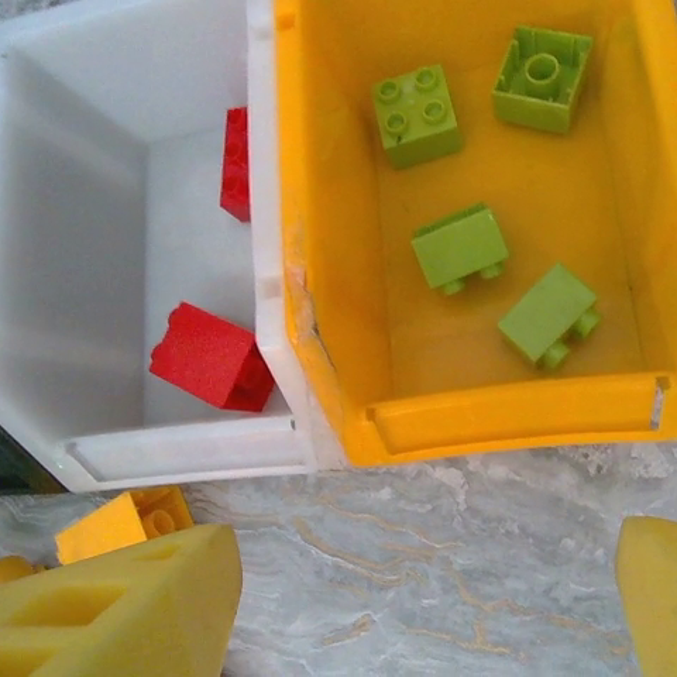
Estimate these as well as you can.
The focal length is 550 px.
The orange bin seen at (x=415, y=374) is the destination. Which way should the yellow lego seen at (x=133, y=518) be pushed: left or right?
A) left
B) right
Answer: B)
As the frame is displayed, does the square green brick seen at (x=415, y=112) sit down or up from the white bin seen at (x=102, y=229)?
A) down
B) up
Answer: B)
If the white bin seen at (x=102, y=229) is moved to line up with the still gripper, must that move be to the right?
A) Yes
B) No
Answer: A)
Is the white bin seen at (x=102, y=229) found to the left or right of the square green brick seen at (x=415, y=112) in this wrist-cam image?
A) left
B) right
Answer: A)
